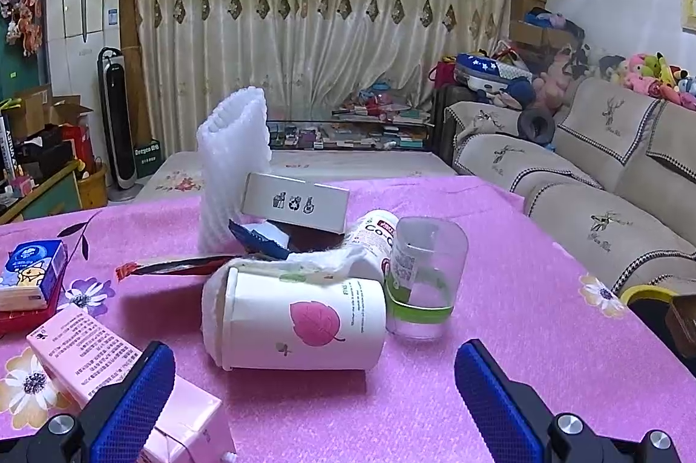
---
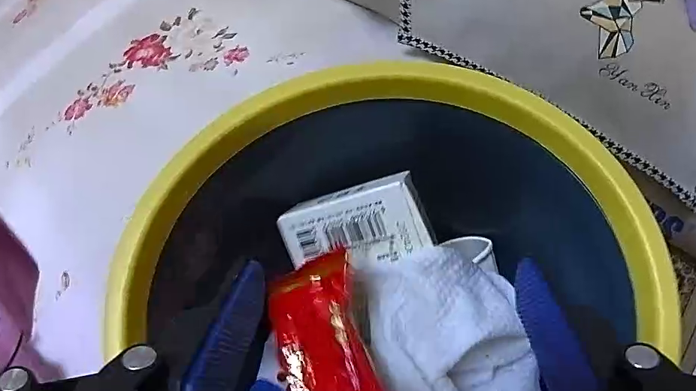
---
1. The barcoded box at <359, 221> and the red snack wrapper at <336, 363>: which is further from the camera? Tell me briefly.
I'd go with the barcoded box.
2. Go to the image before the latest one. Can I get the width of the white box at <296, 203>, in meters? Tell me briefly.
Probably around 0.030m.
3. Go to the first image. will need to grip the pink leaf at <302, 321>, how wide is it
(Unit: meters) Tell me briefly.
0.024m
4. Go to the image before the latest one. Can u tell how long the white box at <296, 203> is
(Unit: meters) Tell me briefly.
Approximately 0.071m.
